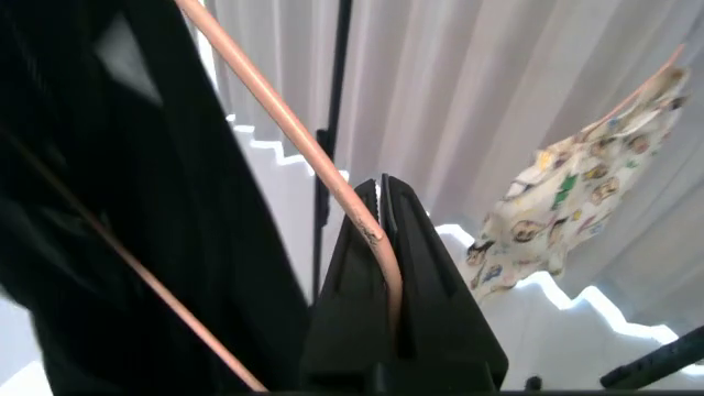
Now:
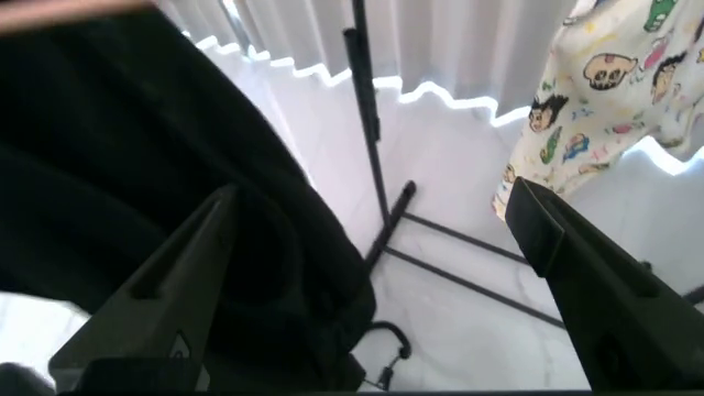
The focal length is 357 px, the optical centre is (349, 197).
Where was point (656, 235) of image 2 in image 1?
[545, 353]
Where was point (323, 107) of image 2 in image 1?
[274, 180]
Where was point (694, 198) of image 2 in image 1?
[575, 324]
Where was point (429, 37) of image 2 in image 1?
[381, 144]
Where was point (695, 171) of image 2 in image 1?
[577, 300]
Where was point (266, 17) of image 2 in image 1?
[239, 88]
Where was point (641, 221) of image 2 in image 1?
[535, 338]
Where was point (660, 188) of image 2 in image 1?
[551, 311]
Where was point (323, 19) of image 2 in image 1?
[292, 104]
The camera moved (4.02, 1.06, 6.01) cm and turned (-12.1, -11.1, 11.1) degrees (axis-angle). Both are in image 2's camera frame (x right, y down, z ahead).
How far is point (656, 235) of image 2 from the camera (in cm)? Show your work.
In image 1: (545, 353)
Lens distortion: too large to triangulate
Estimated depth: about 102.3 cm
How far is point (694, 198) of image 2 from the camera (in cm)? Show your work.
In image 1: (575, 324)
Lens distortion: too large to triangulate
Estimated depth: about 104.8 cm
